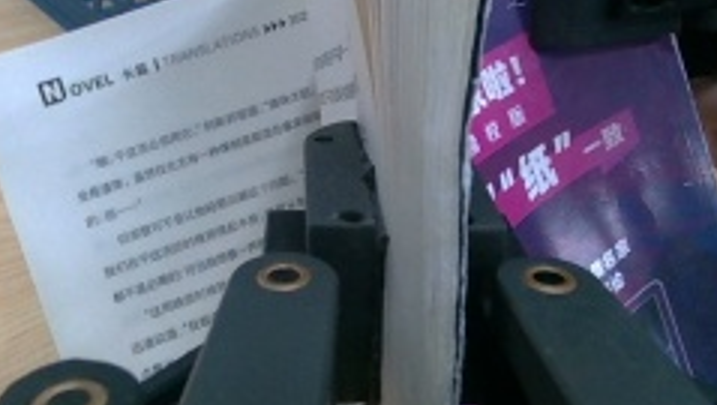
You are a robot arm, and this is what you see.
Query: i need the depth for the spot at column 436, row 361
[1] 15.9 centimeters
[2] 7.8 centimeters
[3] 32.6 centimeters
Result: 2
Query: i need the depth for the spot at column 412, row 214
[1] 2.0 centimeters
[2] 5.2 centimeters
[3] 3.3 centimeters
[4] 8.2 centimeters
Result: 4
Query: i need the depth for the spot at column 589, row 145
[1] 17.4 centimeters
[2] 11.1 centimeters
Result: 1
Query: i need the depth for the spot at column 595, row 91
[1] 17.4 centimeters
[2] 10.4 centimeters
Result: 1
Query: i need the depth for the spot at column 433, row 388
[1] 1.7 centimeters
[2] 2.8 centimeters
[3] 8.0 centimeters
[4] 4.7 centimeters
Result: 3
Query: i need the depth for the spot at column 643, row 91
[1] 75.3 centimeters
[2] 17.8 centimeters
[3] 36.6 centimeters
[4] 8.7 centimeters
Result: 2
